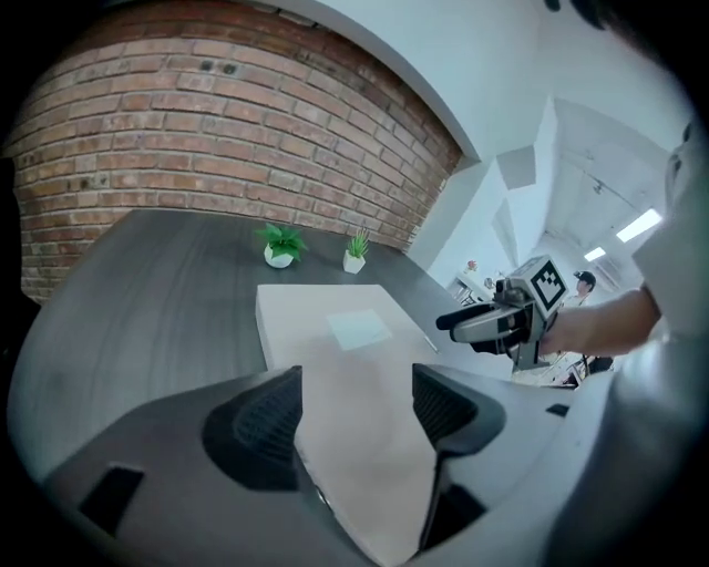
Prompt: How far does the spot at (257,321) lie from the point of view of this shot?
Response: 208 mm.

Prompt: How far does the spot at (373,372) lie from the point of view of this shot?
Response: 170 mm.

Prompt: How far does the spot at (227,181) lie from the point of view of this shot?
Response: 396 mm.

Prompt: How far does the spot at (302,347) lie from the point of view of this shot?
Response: 161 mm.

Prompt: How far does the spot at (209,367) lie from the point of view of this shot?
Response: 145 mm.

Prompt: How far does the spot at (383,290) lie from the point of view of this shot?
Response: 338 mm.

